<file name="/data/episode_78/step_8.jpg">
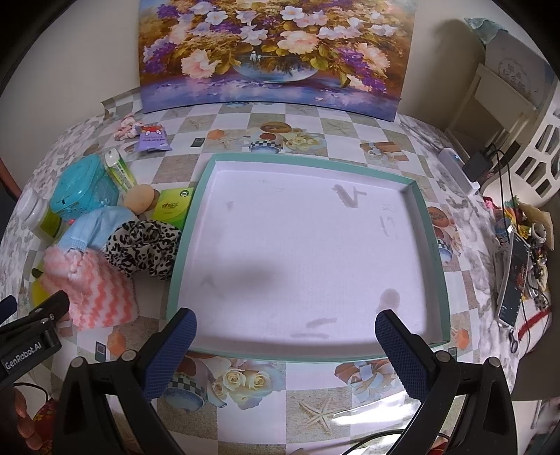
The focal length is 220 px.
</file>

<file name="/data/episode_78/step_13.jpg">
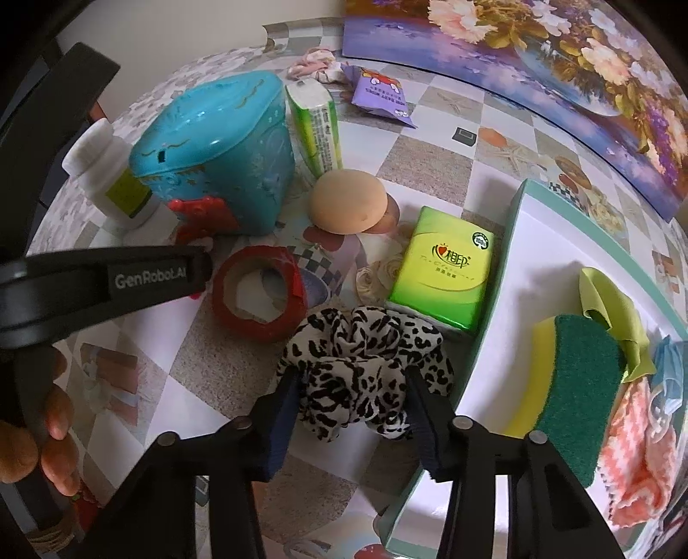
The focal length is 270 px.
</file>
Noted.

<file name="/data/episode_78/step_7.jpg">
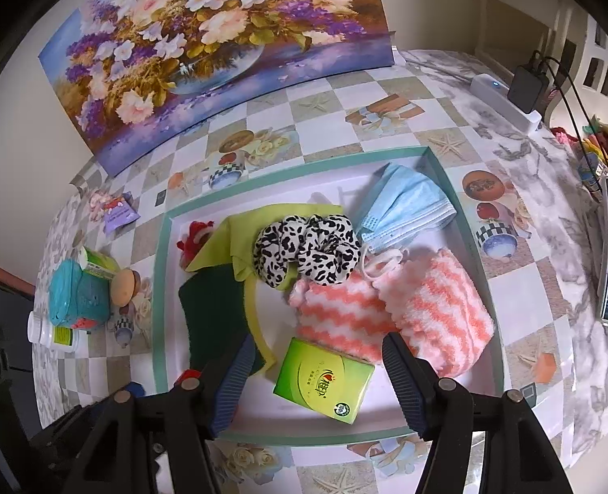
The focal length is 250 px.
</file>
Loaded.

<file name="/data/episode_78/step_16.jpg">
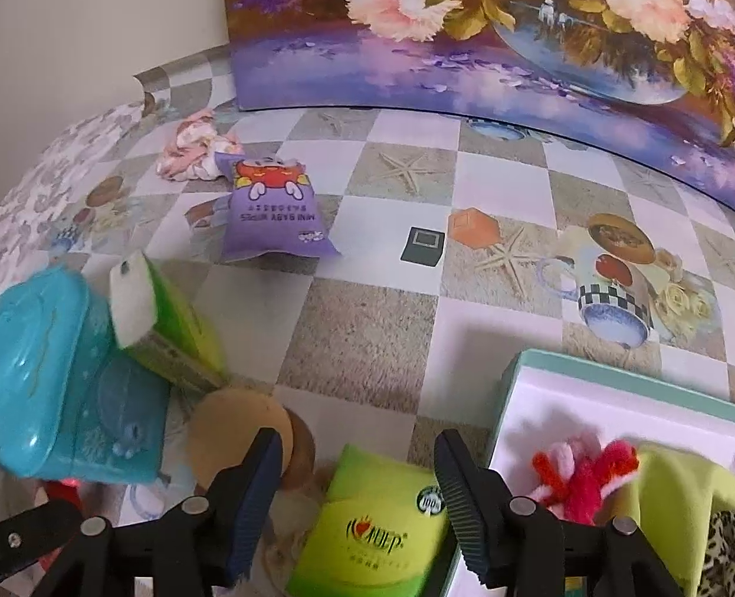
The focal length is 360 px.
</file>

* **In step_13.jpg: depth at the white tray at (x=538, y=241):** 0.150 meters
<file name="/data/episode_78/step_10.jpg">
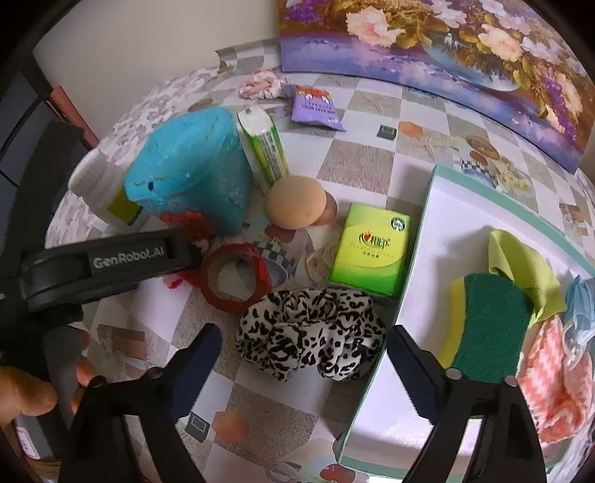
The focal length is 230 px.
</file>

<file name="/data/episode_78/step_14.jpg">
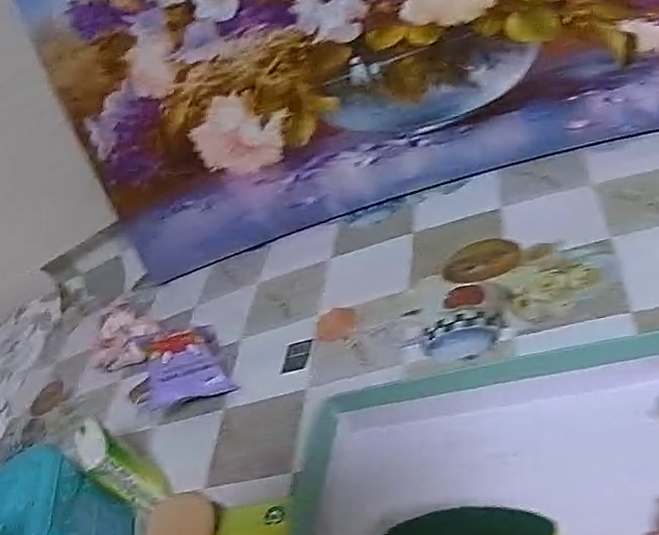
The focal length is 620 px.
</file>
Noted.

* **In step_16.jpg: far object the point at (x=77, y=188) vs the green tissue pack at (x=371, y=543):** The point at (x=77, y=188)
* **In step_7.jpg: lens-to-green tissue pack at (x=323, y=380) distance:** 0.153 meters
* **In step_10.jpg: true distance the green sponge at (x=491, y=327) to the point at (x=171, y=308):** 0.247 meters
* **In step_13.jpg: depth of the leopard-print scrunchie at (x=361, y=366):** 0.101 meters
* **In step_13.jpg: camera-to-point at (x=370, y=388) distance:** 0.100 meters
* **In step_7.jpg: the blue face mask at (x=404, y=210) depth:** 0.185 meters
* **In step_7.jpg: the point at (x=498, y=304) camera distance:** 0.162 meters
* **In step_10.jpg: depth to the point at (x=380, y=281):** 0.137 meters
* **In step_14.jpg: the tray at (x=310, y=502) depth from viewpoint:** 0.287 meters
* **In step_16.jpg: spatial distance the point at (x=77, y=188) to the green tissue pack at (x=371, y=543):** 0.433 meters
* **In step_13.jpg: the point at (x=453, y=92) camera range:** 0.216 meters
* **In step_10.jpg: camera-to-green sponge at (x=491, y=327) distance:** 0.104 meters
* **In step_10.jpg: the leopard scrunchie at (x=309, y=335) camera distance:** 0.121 meters
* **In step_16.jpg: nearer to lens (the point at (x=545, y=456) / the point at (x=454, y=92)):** The point at (x=545, y=456)
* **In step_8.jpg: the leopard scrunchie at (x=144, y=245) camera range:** 0.177 meters
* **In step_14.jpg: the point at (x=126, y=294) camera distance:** 0.628 meters
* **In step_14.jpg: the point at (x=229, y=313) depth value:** 0.491 meters
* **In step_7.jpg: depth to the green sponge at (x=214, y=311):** 0.187 meters
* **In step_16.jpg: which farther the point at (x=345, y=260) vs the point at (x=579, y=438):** The point at (x=345, y=260)
